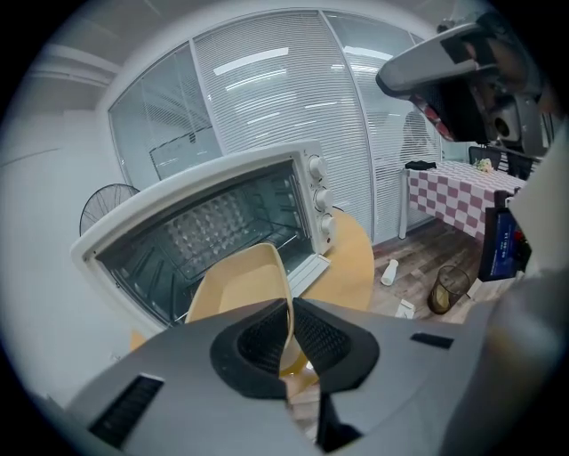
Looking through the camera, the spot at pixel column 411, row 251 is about 102.7 cm away.
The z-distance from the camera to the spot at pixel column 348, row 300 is 21.3 cm.
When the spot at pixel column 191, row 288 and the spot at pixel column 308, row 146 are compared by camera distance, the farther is the spot at pixel column 191, row 288.
